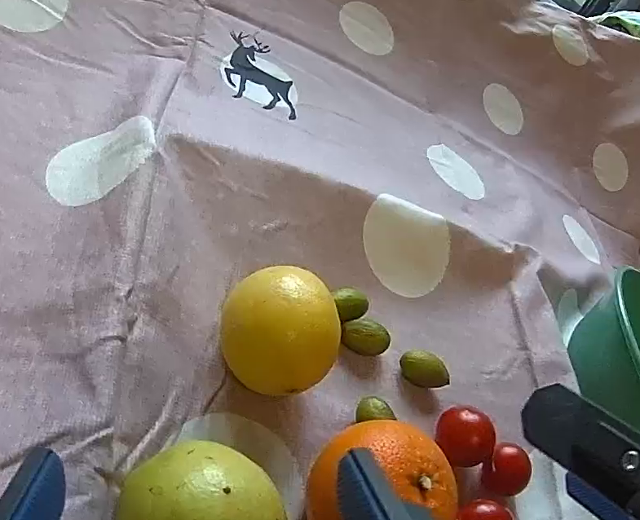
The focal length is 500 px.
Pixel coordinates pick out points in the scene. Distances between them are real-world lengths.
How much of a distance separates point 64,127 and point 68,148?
21 mm

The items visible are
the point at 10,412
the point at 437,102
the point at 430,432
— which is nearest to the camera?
the point at 10,412

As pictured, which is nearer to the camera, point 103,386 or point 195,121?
point 103,386

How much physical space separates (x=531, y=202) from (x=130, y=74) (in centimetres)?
40.7

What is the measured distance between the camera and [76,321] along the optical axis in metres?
0.17

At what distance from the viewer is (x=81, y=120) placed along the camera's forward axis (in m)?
0.28

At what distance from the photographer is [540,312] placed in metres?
0.32

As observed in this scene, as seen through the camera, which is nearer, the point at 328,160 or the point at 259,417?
the point at 259,417

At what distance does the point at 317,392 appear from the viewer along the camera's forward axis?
23.2 cm

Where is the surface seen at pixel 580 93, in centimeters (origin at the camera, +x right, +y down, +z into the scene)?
(38.1, -24.4, 62.1)

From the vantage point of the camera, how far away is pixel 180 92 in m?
0.33

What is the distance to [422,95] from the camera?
1.689 feet

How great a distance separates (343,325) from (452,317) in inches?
3.61

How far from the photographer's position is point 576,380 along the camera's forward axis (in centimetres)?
30.8

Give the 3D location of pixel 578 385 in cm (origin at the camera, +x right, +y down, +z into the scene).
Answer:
(18.2, 7.7, 30.4)

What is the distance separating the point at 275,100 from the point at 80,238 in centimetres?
22.1

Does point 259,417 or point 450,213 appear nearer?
point 259,417

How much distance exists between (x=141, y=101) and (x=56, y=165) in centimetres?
7.2

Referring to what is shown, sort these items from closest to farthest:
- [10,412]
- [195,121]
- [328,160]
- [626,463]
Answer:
[626,463] → [10,412] → [195,121] → [328,160]

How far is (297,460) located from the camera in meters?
0.20

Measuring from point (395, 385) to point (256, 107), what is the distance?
0.720 ft

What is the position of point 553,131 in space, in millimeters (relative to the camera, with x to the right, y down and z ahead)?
(320, -177, 608)

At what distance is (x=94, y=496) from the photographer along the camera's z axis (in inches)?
4.99
